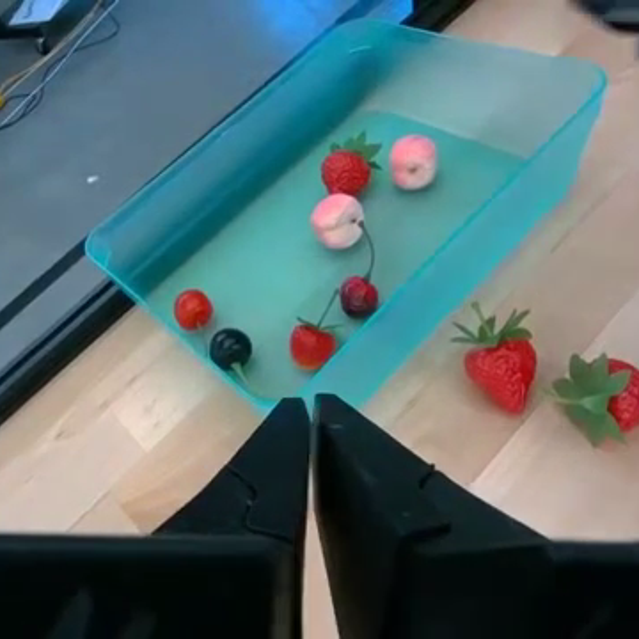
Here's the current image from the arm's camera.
In the gripper's forward direction, the gap from the tips to the strawberry at (x=503, y=357) measures 0.152 metres.
The camera is separated from the dark cherry at (x=229, y=347) by 0.333 metres.
The side offset from the fingertips to the dark cherry at (x=229, y=347) works out to 0.017 metres to the left.
With respect to the gripper tips, the lateral displacement of the strawberry at (x=503, y=357) is 0.113 metres to the right.
